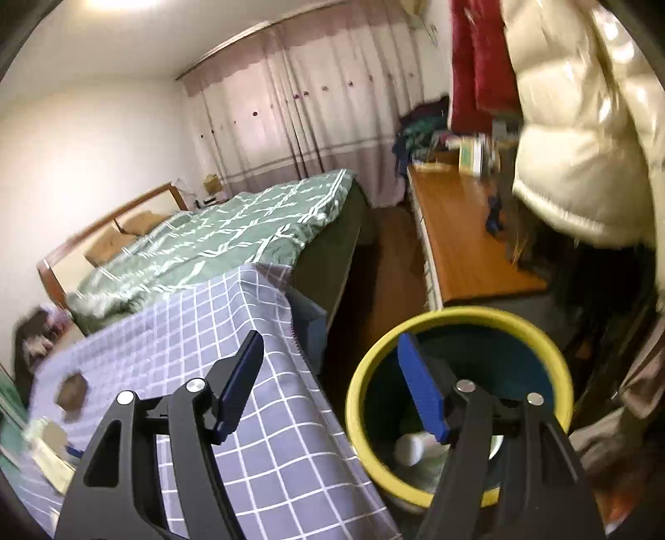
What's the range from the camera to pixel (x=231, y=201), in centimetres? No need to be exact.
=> 205 cm.
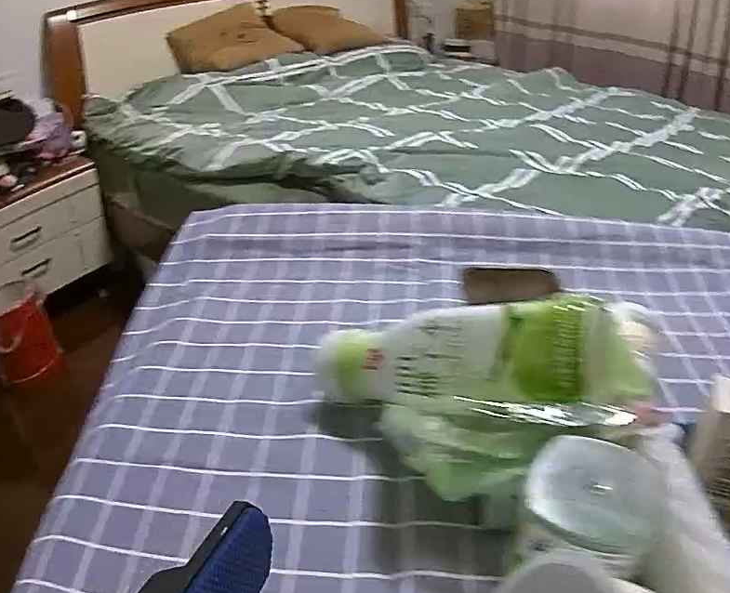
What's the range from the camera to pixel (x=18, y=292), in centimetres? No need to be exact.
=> 161 cm.
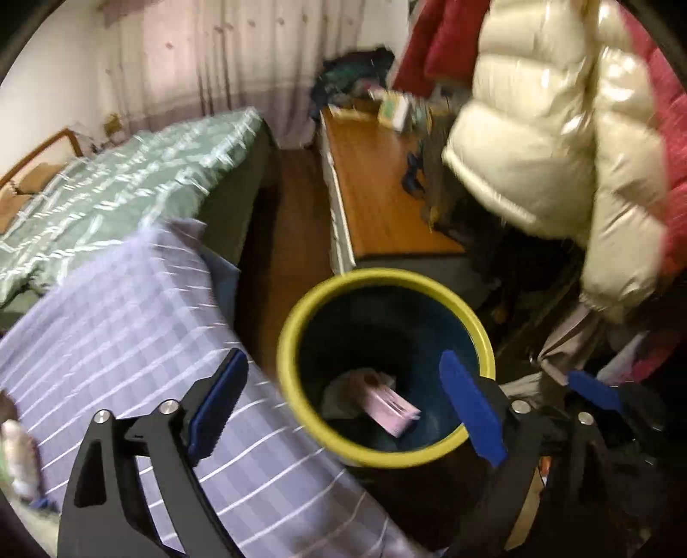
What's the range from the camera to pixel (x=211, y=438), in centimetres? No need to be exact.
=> 7 cm.
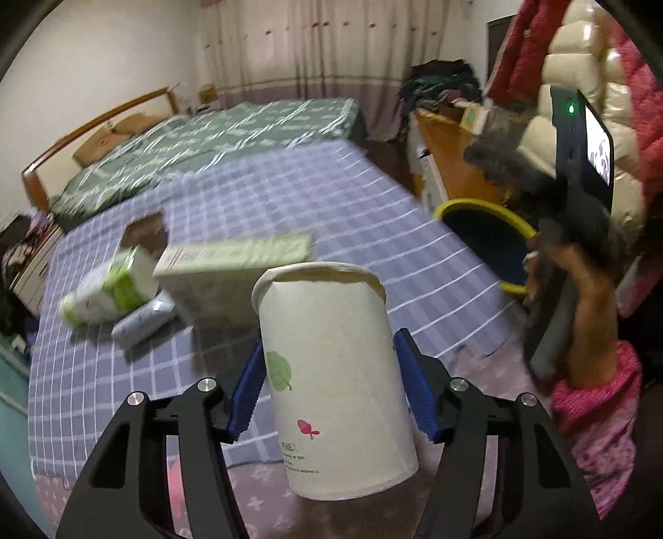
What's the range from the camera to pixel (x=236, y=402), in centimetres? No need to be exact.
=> 7 cm.
